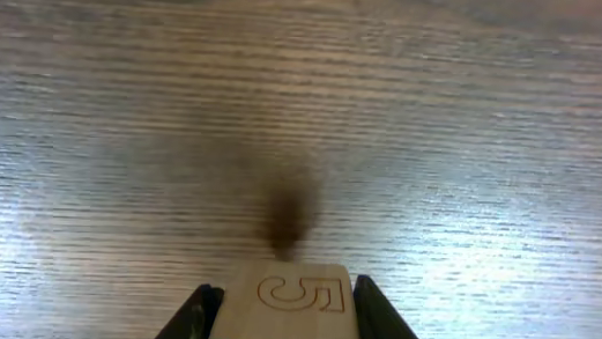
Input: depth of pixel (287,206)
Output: approximately 0.108 m
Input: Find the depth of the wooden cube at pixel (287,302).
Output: approximately 0.081 m
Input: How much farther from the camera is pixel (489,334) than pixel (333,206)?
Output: approximately 0.026 m
